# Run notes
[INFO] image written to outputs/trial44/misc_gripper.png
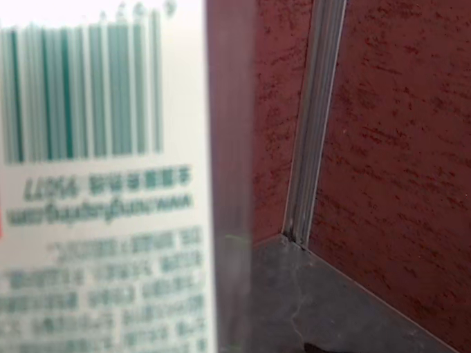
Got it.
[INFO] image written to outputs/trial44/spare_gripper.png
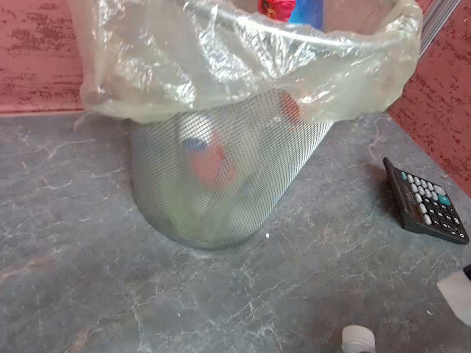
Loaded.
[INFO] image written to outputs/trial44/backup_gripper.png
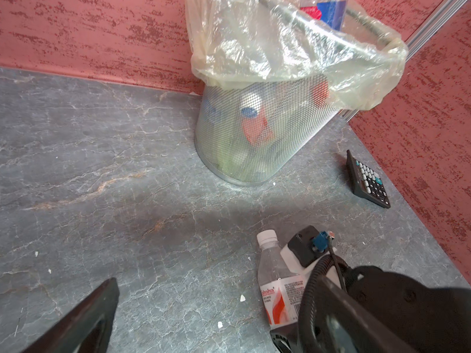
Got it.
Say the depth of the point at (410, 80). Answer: 27.1 inches
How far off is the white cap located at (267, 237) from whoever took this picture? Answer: 14.3 inches
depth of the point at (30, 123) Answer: 12.5 inches
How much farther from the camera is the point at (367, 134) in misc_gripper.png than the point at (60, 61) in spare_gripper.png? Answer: 15.1 inches
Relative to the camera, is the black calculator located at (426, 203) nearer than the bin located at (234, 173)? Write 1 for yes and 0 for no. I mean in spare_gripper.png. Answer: 0
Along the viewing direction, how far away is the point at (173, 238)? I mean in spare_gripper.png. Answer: 16.1 inches
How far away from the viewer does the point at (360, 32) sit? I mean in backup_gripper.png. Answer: 13.7 inches
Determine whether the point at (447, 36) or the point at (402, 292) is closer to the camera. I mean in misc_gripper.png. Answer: the point at (447, 36)
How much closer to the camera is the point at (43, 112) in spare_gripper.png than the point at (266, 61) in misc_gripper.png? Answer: 11.9 inches
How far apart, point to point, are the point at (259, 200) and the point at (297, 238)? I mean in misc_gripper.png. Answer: 5.0 inches
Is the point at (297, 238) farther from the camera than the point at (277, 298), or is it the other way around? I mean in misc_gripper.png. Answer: the point at (297, 238)
